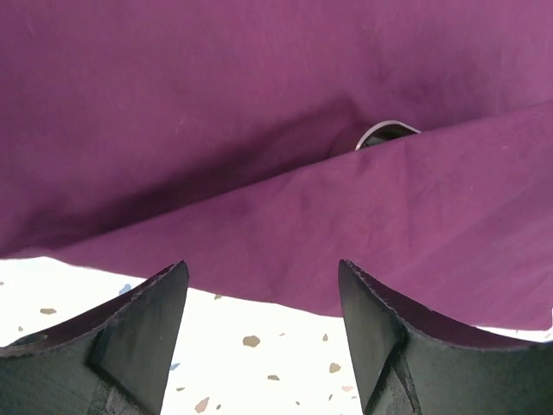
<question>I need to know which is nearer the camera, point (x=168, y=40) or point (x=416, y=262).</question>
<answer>point (x=168, y=40)</answer>
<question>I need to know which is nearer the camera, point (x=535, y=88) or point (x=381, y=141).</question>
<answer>point (x=381, y=141)</answer>
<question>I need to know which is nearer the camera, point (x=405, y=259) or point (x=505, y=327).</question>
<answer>point (x=405, y=259)</answer>
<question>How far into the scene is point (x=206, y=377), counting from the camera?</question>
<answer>308 mm</answer>
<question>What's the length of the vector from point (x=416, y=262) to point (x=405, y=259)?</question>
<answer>17 mm</answer>
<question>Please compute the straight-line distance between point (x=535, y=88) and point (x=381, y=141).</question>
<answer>193 mm</answer>
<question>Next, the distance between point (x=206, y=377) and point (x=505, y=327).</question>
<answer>395 mm</answer>
